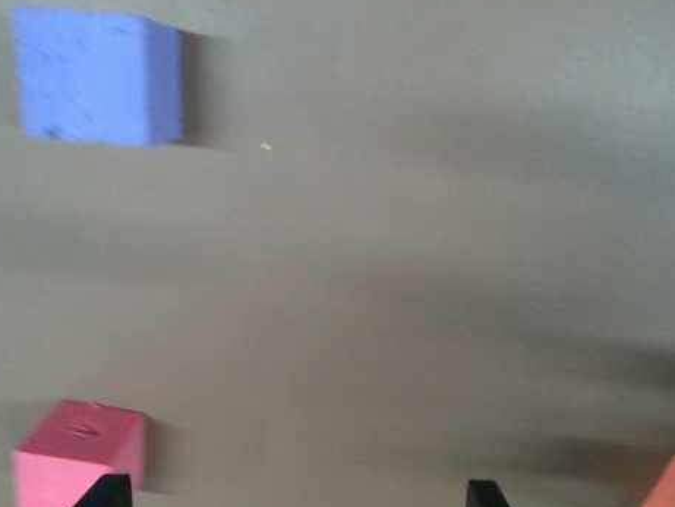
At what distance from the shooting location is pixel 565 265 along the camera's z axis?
1.159 feet

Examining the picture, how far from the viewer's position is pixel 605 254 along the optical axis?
0.350 meters

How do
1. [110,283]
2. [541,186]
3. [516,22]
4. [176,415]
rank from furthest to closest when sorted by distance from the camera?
[176,415] > [110,283] > [541,186] > [516,22]

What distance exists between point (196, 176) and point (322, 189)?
0.076m

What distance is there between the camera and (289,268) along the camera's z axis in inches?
14.12

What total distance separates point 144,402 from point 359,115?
0.243 m

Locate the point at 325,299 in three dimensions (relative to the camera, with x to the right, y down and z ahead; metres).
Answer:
(-0.008, 0.030, 0.364)

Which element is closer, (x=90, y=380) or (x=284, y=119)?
(x=284, y=119)

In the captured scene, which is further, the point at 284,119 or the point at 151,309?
the point at 151,309

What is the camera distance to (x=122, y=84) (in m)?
0.273

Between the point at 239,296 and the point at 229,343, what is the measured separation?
1.36 inches

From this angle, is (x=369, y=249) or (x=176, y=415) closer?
(x=369, y=249)

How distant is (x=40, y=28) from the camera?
26.7 centimetres

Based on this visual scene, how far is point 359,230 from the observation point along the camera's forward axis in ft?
1.150

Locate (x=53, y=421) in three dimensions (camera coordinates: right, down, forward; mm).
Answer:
(-190, 112, 370)

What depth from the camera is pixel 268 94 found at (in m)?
0.329

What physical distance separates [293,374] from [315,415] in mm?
35

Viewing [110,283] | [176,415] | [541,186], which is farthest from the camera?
[176,415]

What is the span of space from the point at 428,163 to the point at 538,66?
3.09 inches

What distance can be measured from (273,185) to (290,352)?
11.1cm

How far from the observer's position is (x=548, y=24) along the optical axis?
0.315 meters

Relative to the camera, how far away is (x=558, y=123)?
32.9 centimetres

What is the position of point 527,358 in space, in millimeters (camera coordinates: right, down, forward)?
(126, 70, 372)
